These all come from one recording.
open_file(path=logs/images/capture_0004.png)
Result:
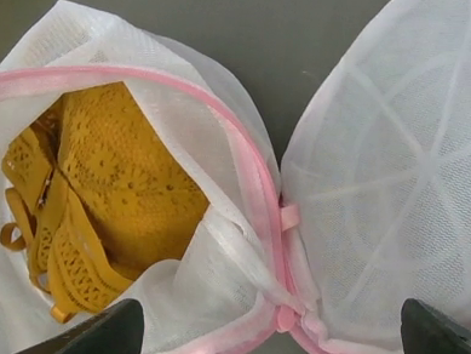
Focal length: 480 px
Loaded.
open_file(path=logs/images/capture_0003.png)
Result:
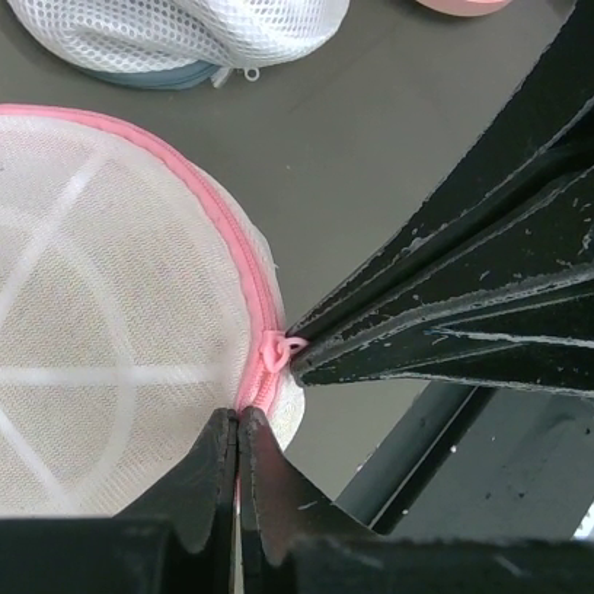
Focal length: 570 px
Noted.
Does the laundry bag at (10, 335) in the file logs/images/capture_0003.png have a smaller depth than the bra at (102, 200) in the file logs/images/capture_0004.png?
Yes

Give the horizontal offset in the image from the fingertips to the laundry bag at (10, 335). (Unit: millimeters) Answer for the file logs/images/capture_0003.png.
left by 61

